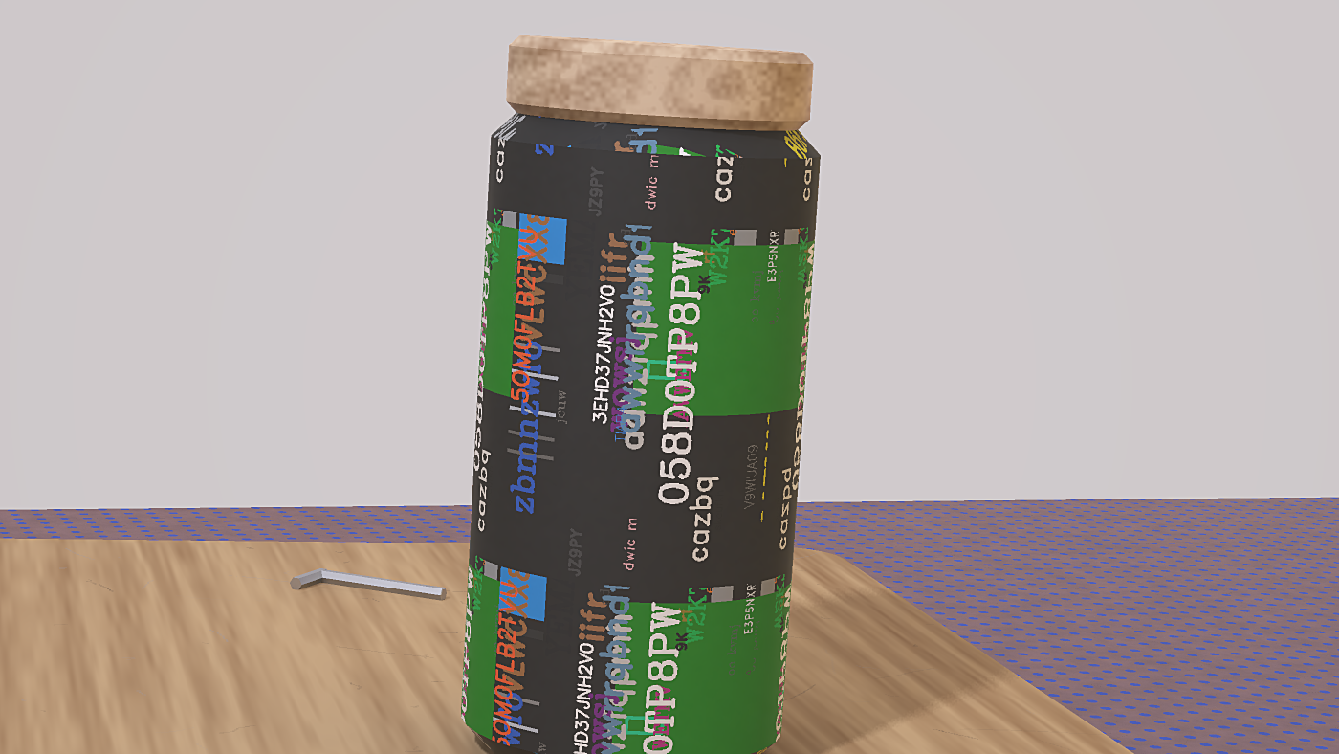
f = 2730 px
Q1. What is the distance between the camera and the jar @ (640, 399)? [inches] Digits only.
A1. 20.3

Q2. Which of these is closer to the viewer: the surface at (592, 571) or the hex key @ (367, 584)?
A2. surface at (592, 571)

Q3. Estimate the camera's range to the surface at (696, 608). [inches] Digits only.
A3. 20.7

Q4. Guess how far the surface at (652, 723) is from the lens. [inches] Digits only.
A4. 20.7

Q5. Estimate the distance from the camera to the surface at (722, 739). [inches] Digits only.
A5. 20.9

Q6. does the surface at (645, 277) exceed 30 inches in distance from the camera
A6. nope

Q7. What's the distance between the surface at (696, 608) and the surface at (652, 723)? [inches] Digits only.
A7. 0.9

Q8. If I'm looking through this camera, how far away is the surface at (150, 714)? [inches] Digits only.
A8. 22.2

